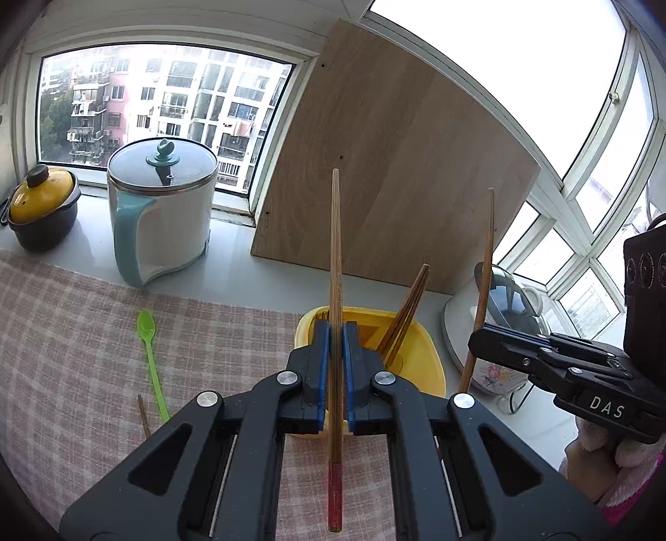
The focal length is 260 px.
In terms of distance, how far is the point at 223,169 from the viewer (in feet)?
1.496

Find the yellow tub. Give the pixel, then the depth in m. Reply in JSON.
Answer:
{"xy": [424, 354], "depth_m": 0.249}

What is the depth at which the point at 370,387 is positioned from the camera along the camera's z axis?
0.249ft

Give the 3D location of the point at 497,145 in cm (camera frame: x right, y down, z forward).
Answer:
(32.0, -23.0, 39.1)

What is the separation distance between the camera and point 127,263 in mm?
225

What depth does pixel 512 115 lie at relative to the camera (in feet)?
1.460

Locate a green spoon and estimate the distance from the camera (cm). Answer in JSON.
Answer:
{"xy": [150, 358], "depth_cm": 22.7}

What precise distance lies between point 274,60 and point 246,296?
1.281 feet

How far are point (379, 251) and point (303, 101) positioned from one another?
30.2 cm

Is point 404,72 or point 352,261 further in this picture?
point 352,261

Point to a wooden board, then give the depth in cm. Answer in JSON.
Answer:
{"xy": [395, 175], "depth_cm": 39.7}

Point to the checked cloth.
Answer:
(83, 333)

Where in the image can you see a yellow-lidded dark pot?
(39, 212)

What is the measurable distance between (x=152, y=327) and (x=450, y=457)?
1.082 feet

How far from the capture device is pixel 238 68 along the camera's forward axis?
322 millimetres

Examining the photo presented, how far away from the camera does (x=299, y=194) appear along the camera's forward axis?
38.6 cm

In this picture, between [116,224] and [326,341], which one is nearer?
[326,341]

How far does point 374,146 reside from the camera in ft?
1.188

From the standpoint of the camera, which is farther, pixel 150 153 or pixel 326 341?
pixel 150 153

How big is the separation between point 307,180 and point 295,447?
36.4 centimetres

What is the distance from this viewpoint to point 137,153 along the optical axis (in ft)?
0.834

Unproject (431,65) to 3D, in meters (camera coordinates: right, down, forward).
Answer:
(0.152, -0.308, 0.291)

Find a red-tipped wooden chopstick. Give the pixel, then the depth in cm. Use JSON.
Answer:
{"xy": [336, 258], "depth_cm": 14.6}
